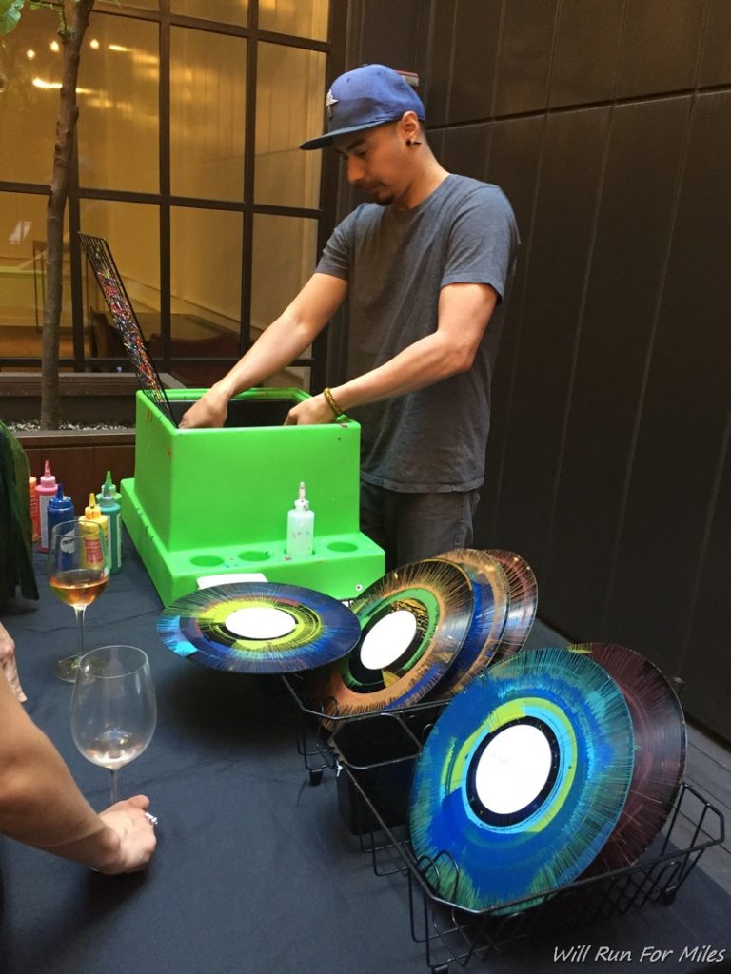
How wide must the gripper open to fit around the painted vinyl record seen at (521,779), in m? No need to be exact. 0.3
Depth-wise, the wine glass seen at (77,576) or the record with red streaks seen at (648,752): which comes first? record with red streaks
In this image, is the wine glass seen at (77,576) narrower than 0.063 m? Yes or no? No.
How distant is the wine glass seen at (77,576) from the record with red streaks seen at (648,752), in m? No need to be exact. 0.8
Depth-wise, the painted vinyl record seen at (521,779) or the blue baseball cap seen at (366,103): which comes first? painted vinyl record
